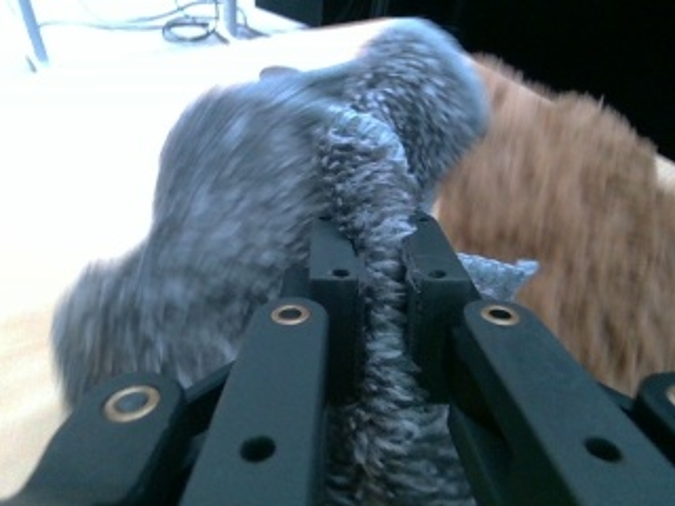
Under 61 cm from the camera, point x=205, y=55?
Yes.
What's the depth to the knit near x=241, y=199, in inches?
About 4.2 in from the camera.
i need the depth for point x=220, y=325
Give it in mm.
Approximately 102 mm.
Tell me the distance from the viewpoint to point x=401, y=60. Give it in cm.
Somewhere near 11.6 cm.
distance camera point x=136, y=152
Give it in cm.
The depth is 34.9 cm.
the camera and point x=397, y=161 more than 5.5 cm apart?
Yes.
